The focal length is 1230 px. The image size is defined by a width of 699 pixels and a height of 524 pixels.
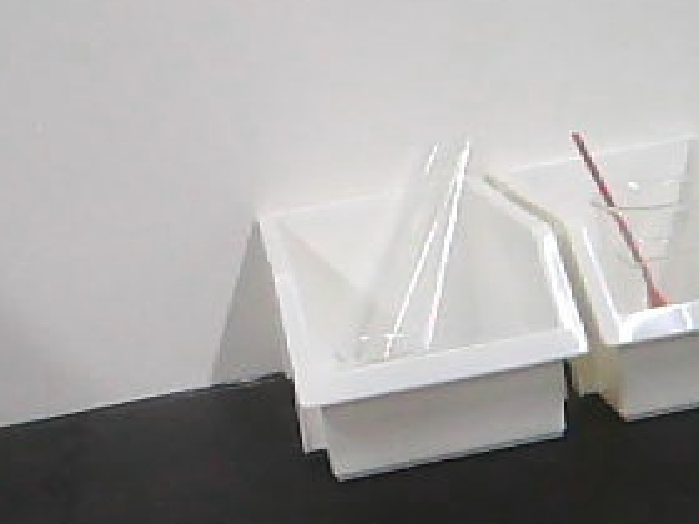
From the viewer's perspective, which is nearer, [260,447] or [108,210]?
[260,447]

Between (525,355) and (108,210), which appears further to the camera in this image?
(108,210)

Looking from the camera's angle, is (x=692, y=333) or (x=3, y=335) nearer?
(x=692, y=333)

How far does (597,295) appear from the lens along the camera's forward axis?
0.651 meters

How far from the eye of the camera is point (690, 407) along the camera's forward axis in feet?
2.218

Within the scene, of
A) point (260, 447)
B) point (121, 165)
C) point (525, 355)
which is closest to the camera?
point (525, 355)

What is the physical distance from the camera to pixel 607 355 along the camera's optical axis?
674 mm

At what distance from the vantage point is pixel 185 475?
70.0 cm

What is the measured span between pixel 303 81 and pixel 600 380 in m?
0.283

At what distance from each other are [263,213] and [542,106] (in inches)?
8.05

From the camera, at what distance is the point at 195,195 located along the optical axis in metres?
0.826

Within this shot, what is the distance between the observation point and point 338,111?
829 mm

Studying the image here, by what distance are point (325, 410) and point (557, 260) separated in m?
0.146

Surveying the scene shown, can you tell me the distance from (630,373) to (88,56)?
0.394 meters

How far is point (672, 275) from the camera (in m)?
0.838

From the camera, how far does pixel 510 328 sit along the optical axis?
71.4cm

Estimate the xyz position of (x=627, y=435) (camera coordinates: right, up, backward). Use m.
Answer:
(0.148, -0.092, -0.656)

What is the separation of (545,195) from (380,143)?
0.117 m

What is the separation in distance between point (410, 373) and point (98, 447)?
0.796ft

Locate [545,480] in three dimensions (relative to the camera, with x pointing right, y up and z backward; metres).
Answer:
(0.099, -0.110, -0.621)

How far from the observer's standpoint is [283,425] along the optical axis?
2.465ft

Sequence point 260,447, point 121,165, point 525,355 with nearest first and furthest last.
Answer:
1. point 525,355
2. point 260,447
3. point 121,165

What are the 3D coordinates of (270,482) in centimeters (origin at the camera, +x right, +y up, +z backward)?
(-4.3, -12.1, -67.3)
